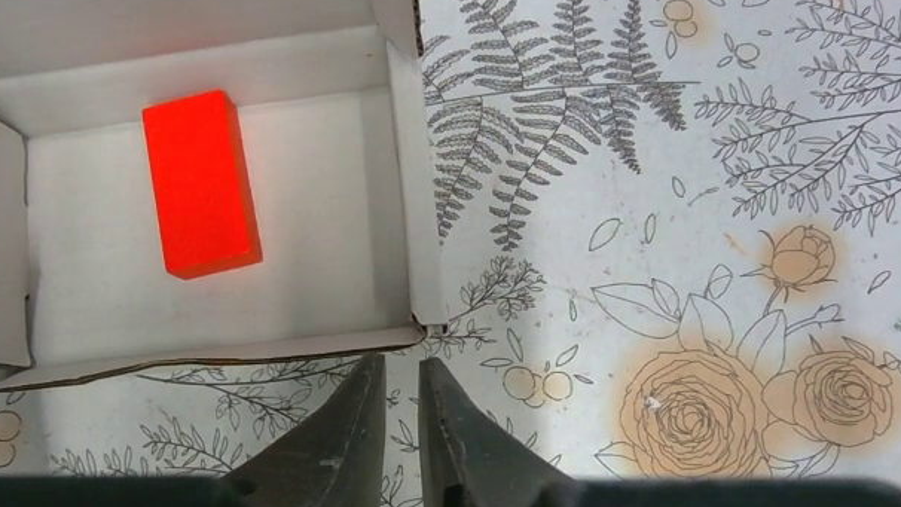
### How wide should I open the fingers to get around the red block at (207, 223)? A rough figure will do. Tell me briefly.
Edge to edge, the red block at (207, 223) spans 0.03m.

### Can you tell how far the box at (63, 27) is from the camera? A rough figure will do. Tell me briefly.
The box at (63, 27) has a depth from the camera of 0.16m.

### how long is the red block at (207, 223) actually, not in the image
A rough figure will do. Tell me briefly.
The physical length of the red block at (207, 223) comes to roughly 0.05m.

